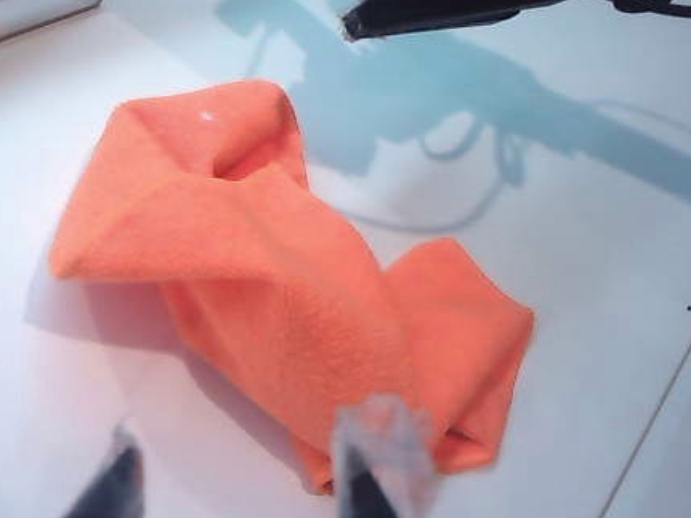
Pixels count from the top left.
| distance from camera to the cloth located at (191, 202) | 244 millimeters. |
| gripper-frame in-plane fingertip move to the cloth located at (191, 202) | Left by 32 millimeters, down by 44 millimeters. |
